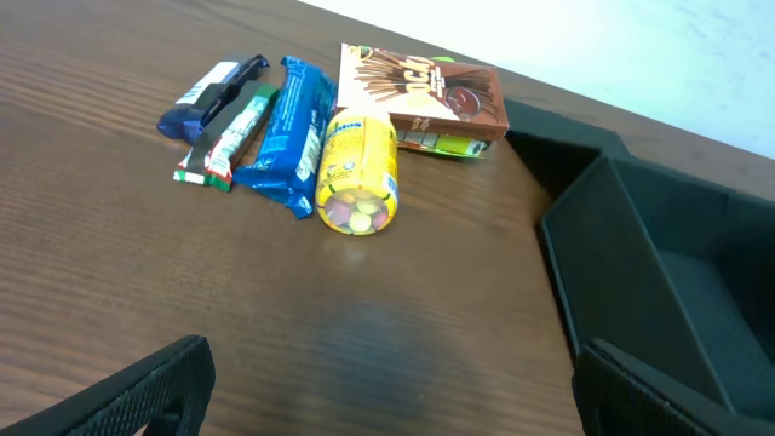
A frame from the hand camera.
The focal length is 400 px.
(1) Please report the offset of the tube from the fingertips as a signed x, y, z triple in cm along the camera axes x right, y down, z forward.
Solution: (-2.2, -5.7, 15.8)
